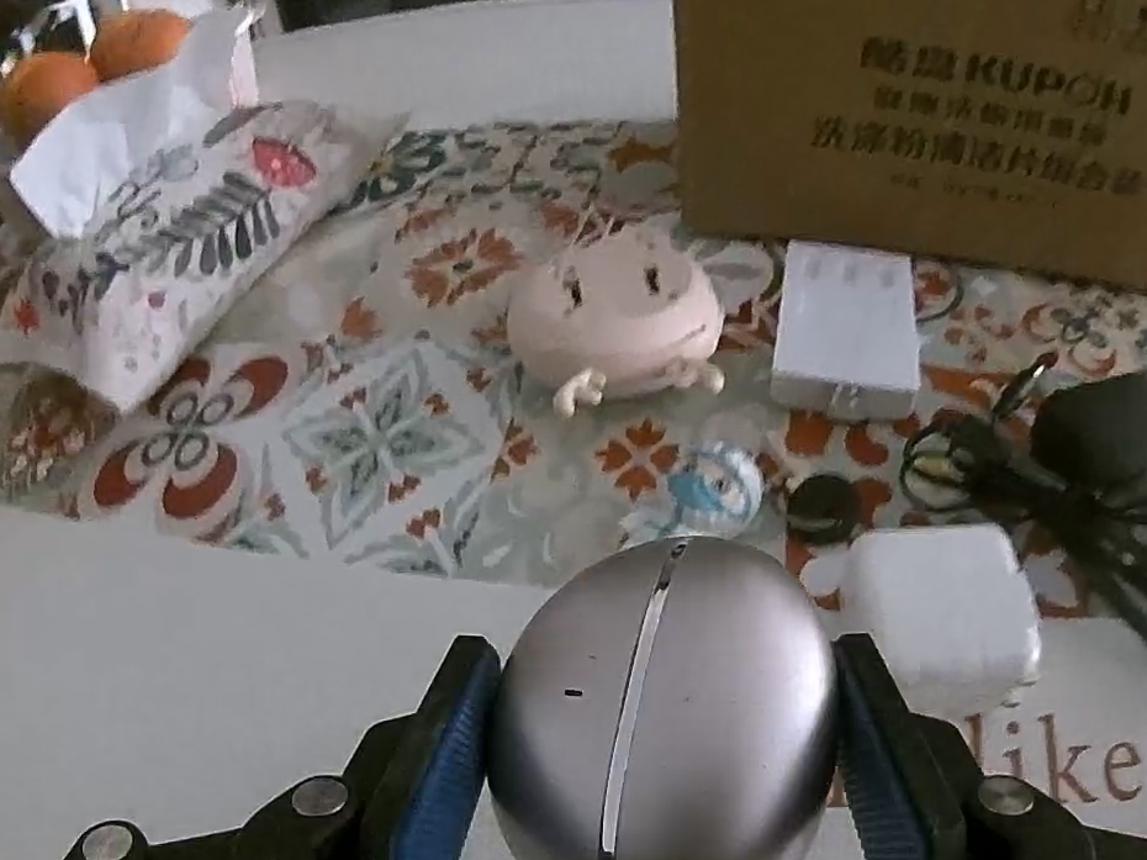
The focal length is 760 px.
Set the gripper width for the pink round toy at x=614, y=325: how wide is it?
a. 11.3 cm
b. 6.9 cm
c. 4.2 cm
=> b
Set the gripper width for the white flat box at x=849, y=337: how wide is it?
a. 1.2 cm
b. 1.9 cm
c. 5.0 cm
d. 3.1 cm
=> c
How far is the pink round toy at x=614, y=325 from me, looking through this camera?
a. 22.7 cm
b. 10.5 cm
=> a
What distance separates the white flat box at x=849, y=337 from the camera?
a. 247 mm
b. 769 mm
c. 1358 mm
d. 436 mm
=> a
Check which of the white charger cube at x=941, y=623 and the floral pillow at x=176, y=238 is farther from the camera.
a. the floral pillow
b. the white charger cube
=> a
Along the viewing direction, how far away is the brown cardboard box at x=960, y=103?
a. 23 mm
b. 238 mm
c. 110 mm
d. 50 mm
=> b
